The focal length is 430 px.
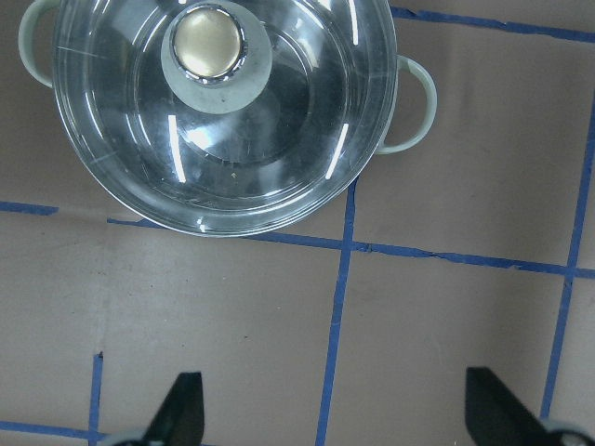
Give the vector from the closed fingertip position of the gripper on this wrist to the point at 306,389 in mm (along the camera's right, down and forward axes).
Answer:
(-5, 119, 297)

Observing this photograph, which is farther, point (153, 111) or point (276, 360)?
point (276, 360)

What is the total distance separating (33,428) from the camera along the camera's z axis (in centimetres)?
46.2

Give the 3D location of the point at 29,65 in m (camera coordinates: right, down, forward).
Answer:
(-0.198, -0.115, 0.314)

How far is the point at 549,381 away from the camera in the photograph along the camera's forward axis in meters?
0.455

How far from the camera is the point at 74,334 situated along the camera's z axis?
1.489ft

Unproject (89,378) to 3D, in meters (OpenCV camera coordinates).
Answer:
(-0.222, 0.165, 0.457)

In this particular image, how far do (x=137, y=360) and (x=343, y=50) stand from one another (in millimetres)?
368

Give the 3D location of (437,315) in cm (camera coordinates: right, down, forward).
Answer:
(14.3, 9.6, 45.0)

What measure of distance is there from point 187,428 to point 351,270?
33.2 cm

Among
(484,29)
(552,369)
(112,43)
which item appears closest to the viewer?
(112,43)

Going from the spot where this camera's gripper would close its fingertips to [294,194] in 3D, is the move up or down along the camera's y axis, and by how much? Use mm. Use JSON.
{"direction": "up", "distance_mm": 79}

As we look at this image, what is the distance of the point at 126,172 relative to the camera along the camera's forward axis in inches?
12.48

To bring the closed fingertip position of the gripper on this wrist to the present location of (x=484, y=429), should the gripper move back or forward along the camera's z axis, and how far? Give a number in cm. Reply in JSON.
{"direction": "back", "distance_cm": 3.0}

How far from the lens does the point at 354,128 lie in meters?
0.319

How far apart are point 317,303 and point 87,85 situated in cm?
28.6

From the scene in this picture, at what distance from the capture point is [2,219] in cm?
44.5

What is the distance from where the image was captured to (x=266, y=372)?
0.456m

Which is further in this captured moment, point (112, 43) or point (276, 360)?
point (276, 360)

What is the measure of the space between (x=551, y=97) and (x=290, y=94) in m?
0.263

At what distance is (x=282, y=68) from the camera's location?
397 mm

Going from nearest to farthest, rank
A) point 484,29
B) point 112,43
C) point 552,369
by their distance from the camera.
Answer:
point 112,43 < point 484,29 < point 552,369

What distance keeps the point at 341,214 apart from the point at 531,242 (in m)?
0.197

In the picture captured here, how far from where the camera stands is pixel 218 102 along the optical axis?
26.7cm

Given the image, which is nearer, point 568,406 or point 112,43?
point 112,43

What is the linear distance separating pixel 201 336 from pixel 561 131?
16.67 inches

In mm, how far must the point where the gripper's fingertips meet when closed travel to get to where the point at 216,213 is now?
187
